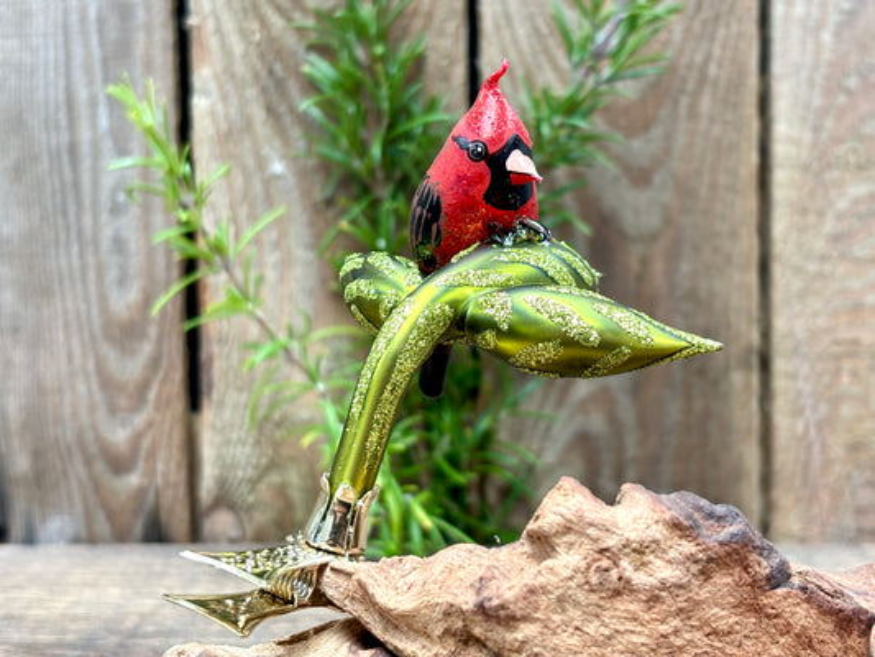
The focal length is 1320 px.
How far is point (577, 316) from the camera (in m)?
0.260
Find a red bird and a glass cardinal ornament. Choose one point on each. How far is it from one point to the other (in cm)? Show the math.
Red bird: pixel (473, 194), depth: about 27.7 cm
Glass cardinal ornament: pixel (444, 309), depth: about 27.0 cm
Difference across the image: about 2.5 cm
Depth difference = 27.7 - 27.0 = 0.7 cm
Total distance = sqrt(difference across the image^2 + depth difference^2) = sqrt(2.5^2 + 0.7^2) = 2.6 cm
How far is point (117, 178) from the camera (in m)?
0.407
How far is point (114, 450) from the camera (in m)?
0.415
